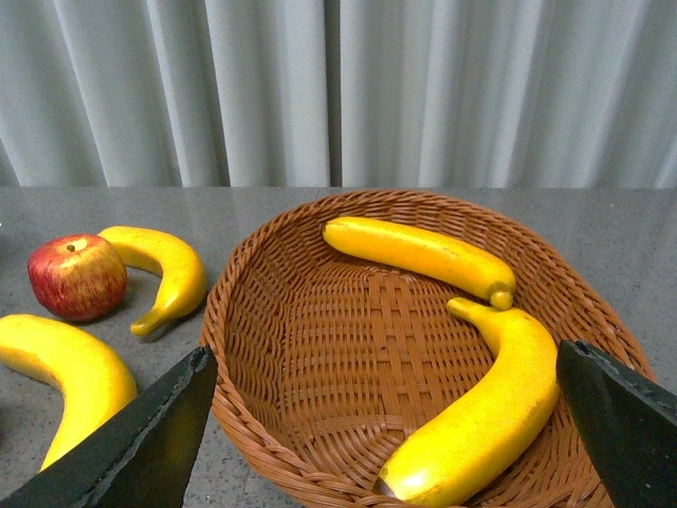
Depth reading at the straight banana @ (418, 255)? 37.8 cm, roughly.
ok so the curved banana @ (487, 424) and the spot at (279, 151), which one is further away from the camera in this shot The spot at (279, 151) is further.
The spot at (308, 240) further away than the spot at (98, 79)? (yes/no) No.
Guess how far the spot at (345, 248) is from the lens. 40.4 cm, roughly.
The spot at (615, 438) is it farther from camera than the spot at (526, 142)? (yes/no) No.
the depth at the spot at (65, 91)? Around 62.3 cm.
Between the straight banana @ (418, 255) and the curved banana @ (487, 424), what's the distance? Straight line: 18.5 cm.
